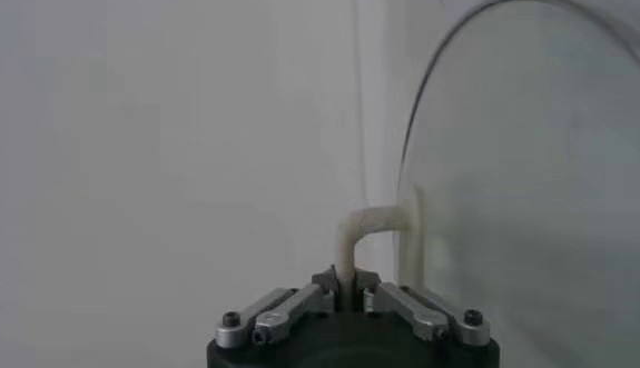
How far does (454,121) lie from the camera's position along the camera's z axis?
0.777 ft

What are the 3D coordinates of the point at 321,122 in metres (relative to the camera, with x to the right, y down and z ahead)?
(0.002, -0.090, 0.546)

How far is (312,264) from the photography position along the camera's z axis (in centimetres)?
55.0

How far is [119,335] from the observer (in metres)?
0.521

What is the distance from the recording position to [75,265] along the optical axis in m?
0.512

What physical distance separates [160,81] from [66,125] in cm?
14.2

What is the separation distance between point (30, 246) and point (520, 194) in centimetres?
60.5

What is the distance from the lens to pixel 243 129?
534mm

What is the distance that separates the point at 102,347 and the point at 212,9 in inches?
20.06

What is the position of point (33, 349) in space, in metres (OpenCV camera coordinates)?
(-0.404, 0.234, 0.509)

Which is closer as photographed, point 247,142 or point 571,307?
point 571,307

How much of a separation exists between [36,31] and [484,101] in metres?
0.589

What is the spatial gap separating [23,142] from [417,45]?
53.1cm

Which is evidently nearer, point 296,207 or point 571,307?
point 571,307

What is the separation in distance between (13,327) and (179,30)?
1.566 ft

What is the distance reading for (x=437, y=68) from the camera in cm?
25.6

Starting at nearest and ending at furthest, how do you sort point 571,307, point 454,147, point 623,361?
point 623,361
point 571,307
point 454,147

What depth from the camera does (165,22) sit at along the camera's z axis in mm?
521

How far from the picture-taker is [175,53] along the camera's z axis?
0.523 meters

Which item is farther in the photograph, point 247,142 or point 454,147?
point 247,142

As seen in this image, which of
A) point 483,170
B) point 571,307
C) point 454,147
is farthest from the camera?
point 454,147

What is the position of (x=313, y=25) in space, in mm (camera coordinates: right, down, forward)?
(-10, -233, 541)

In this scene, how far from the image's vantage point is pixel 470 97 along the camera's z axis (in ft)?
0.697
